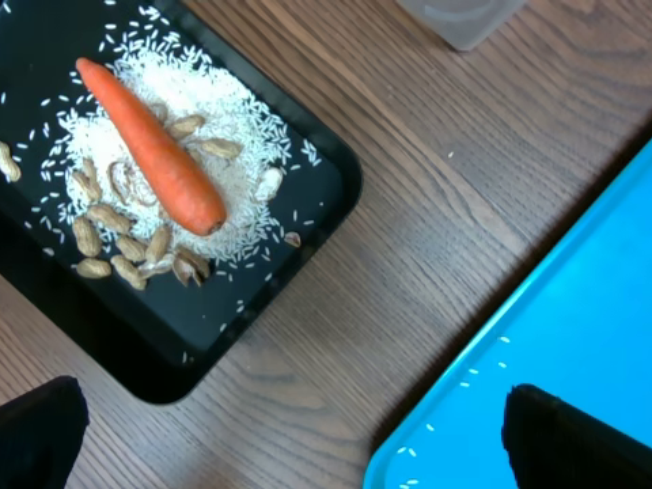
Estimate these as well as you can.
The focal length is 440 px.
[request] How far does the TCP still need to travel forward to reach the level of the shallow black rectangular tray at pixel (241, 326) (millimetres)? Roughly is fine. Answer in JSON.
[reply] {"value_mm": 156}
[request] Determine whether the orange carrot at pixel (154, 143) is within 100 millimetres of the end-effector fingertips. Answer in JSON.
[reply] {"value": false}
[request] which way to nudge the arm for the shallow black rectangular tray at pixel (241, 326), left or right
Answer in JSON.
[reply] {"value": "left"}
